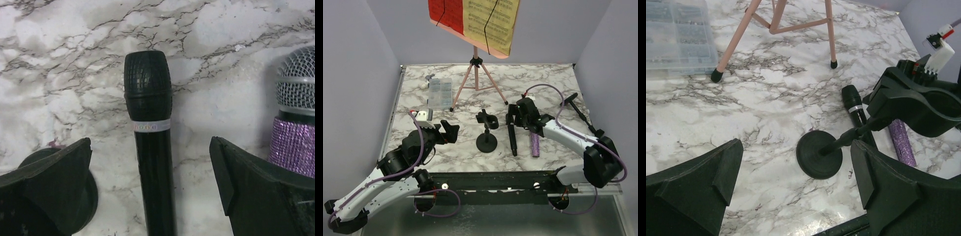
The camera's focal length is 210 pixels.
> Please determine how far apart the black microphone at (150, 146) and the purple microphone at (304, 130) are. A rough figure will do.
The straight-line distance between the black microphone at (150, 146) and the purple microphone at (304, 130) is 5in.
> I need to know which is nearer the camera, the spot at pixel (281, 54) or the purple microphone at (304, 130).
For the spot at pixel (281, 54) versus the purple microphone at (304, 130), closer to the camera is the purple microphone at (304, 130).
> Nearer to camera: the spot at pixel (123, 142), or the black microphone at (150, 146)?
Comparing the spot at pixel (123, 142) with the black microphone at (150, 146), the nearer to the camera is the black microphone at (150, 146).
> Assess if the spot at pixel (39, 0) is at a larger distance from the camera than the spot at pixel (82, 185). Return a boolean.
true
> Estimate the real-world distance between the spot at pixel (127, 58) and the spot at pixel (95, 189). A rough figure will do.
Measured point to point, the spot at pixel (127, 58) and the spot at pixel (95, 189) are 6in apart.
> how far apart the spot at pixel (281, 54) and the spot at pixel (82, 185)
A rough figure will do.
In the real scene, the spot at pixel (281, 54) and the spot at pixel (82, 185) are separated by 8in, point to point.
